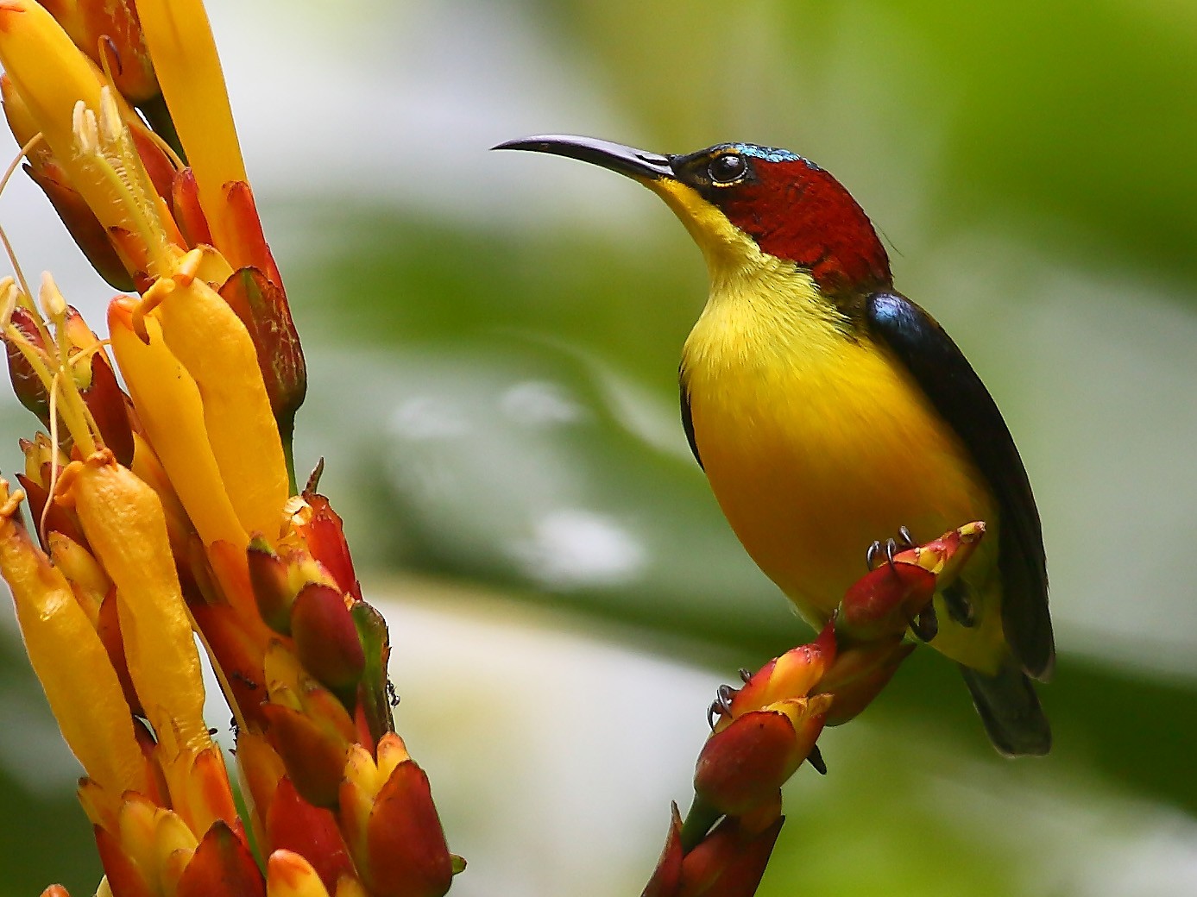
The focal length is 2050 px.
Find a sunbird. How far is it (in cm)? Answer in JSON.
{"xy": [845, 413], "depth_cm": 20.0}
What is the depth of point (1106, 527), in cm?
26.8
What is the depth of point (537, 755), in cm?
25.5
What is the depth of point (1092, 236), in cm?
26.4
